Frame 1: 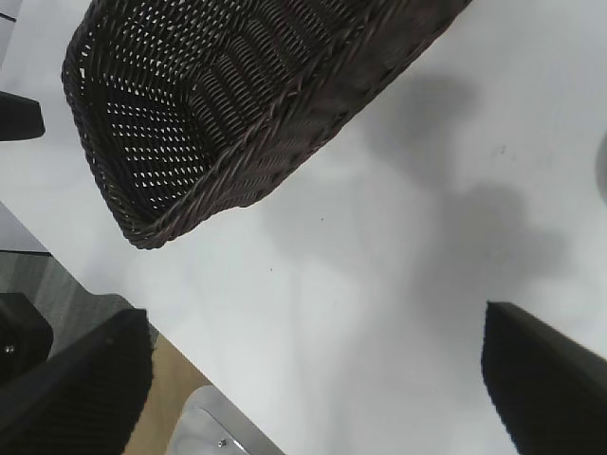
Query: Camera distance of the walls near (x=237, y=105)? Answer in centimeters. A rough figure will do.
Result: Roughly 38 centimeters.
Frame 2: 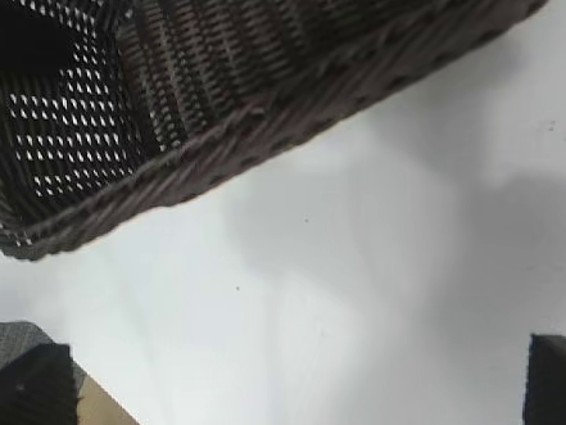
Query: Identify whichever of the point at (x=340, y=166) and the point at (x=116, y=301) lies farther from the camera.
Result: The point at (x=116, y=301) is the more distant one.
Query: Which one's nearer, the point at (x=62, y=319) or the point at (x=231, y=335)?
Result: Going with the point at (x=231, y=335).
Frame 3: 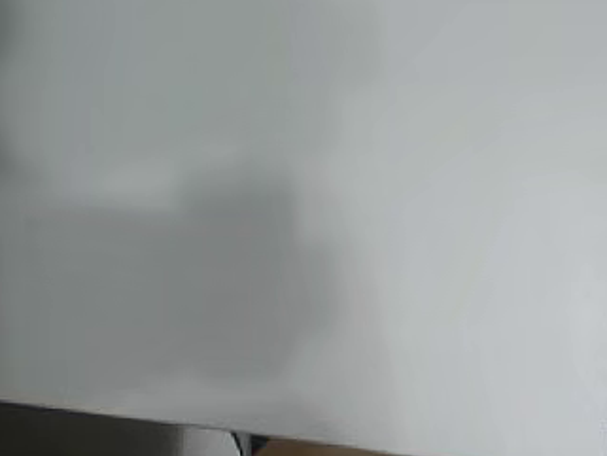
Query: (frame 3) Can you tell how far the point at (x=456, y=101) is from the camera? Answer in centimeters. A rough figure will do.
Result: Depth: 31 centimeters.
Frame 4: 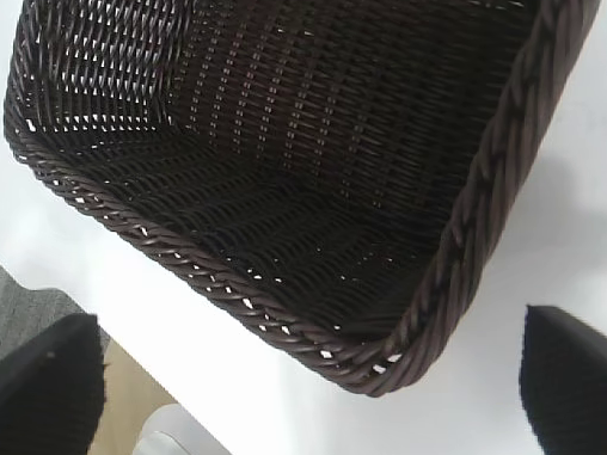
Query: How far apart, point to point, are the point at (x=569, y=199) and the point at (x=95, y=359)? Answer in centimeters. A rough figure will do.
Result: About 23 centimeters.
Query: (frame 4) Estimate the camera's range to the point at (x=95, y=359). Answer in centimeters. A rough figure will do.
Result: It's 12 centimeters away.
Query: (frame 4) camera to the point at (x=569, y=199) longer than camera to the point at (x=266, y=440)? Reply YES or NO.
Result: NO.
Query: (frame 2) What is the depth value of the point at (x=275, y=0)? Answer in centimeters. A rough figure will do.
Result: Approximately 36 centimeters.
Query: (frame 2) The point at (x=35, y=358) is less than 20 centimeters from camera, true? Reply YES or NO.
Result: YES.
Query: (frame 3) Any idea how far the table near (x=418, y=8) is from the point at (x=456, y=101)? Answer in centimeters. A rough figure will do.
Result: approx 3 centimeters
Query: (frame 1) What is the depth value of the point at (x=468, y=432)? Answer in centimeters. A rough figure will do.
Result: The depth is 27 centimeters.
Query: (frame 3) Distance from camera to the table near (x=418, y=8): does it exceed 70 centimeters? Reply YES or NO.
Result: NO.
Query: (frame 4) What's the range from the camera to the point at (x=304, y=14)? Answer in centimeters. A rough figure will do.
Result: Looks like 35 centimeters.
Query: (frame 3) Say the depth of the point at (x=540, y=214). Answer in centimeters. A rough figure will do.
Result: That's 31 centimeters.
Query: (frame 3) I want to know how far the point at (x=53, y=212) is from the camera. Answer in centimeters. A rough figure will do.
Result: Roughly 31 centimeters from the viewpoint.
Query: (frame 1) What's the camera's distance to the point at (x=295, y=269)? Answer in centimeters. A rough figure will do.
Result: The point at (x=295, y=269) sits about 34 centimeters away.
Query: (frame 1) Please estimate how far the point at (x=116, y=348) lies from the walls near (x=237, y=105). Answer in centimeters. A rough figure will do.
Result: About 30 centimeters, straight-line.
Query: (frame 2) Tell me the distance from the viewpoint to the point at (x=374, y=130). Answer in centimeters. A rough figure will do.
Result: Its depth is about 33 centimeters.
